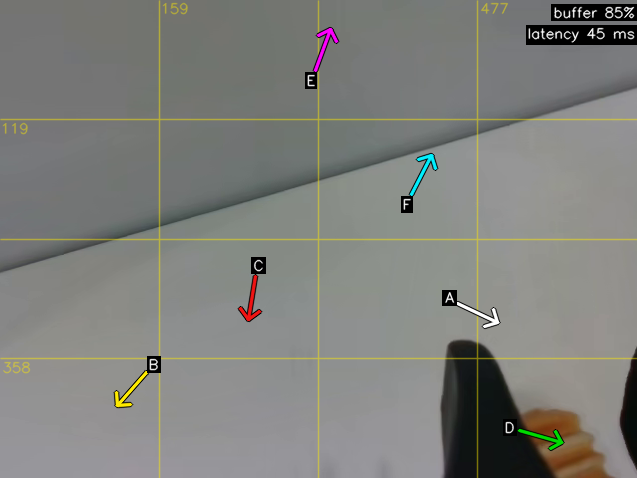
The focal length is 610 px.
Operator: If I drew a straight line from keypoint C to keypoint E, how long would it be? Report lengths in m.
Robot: 0.230
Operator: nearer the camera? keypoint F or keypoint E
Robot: keypoint E
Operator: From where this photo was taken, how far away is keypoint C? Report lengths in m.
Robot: 0.492
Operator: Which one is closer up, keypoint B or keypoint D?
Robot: keypoint D
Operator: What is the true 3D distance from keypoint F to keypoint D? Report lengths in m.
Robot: 0.270
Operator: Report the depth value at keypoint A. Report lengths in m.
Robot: 0.476
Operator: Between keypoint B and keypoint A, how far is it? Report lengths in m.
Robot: 0.298
